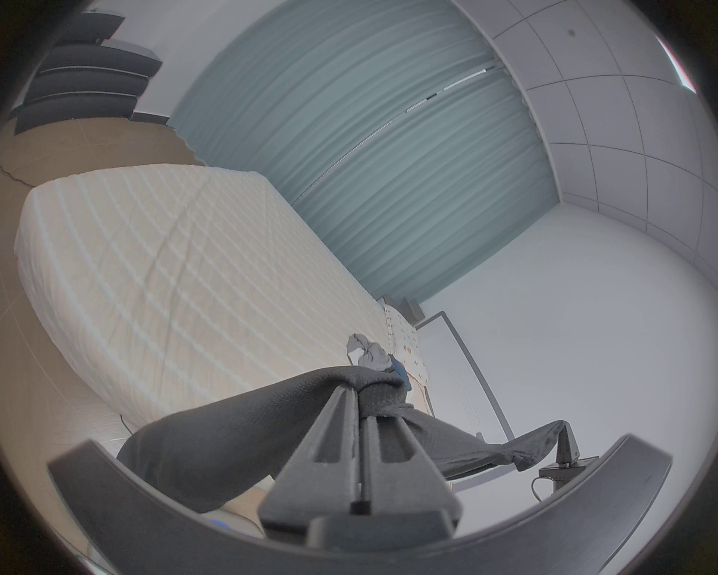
[request] How far is it from point (430, 130) over to point (478, 231) (m)? Tell me briefly.
[reply] Taking depth into account, point (430, 130) and point (478, 231) are 1.1 m apart.
[request] Is point (493, 183) set back farther from the camera than point (241, 184)?
[reply] Yep
[request] Work out how far point (443, 273) is from the camera's viewpoint. In m, please. Tell me briefly.
[reply] Point (443, 273) lies at roughly 2.0 m from the camera.
[request] Which one is less deep in the scene, point (430, 130) or point (505, 195)? Tell me briefly.
[reply] Between point (430, 130) and point (505, 195), the one more in the foreground is point (430, 130).
[request] Camera-to-point (478, 231) range (m)? Tell me briefly.
[reply] The distance between the lens and point (478, 231) is 1.8 m.
[request] How far do you reckon point (505, 195) is from point (235, 301) (m)? Tell me briefly.
[reply] Measured in 3D, the distance from point (505, 195) to point (235, 301) is 2.4 m.
